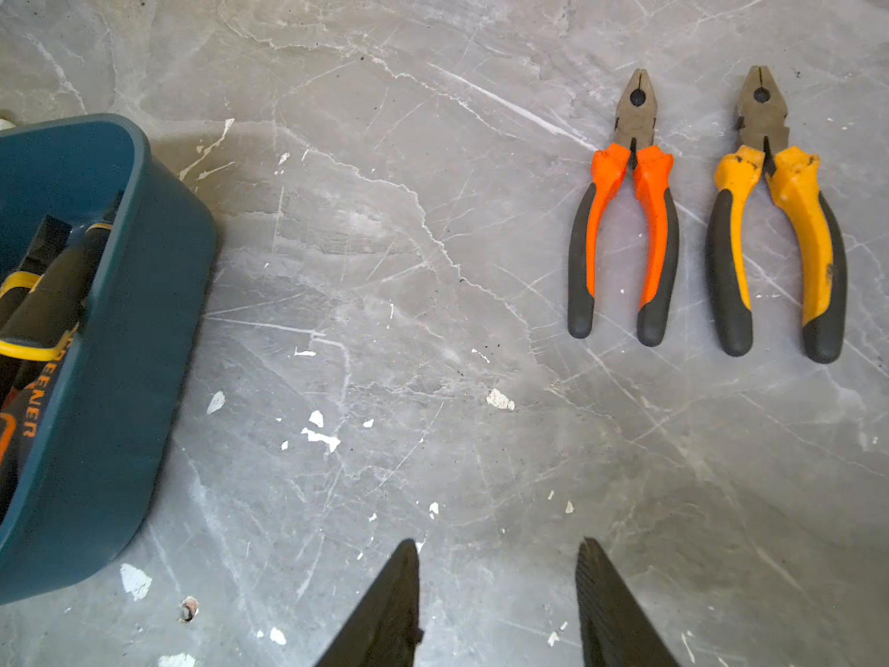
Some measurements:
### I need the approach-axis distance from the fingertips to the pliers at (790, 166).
152 millimeters

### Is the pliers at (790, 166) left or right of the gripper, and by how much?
right: 152 millimeters

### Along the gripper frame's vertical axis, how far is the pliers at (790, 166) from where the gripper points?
up: 76 millimeters

